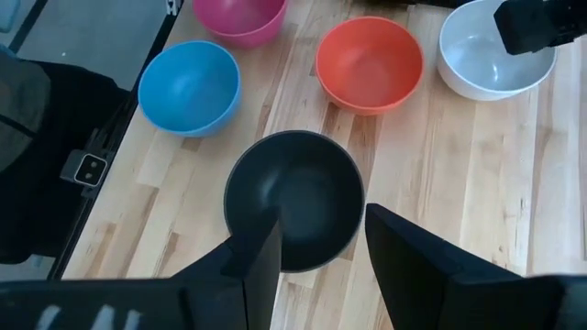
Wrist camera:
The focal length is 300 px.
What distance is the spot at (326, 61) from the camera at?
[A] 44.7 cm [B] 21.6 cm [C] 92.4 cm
[A]

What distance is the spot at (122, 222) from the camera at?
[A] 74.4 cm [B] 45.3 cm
[B]

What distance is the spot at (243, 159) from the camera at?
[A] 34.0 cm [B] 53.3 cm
[A]

